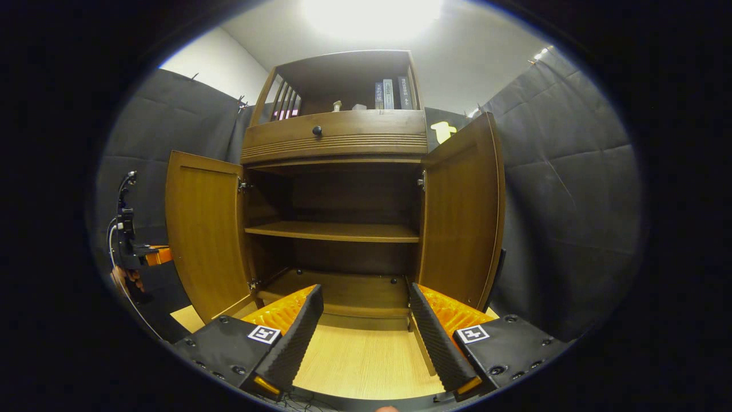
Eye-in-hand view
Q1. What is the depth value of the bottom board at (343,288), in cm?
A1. The camera is 63 centimeters from the bottom board at (343,288).

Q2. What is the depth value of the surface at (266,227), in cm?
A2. The camera is 52 centimeters from the surface at (266,227).

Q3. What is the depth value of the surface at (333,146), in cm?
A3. The camera is 44 centimeters from the surface at (333,146).

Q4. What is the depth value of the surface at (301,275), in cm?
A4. The camera is 71 centimeters from the surface at (301,275).

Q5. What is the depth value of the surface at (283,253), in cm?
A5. The camera is 71 centimeters from the surface at (283,253).

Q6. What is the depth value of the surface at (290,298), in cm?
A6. The camera is 11 centimeters from the surface at (290,298).

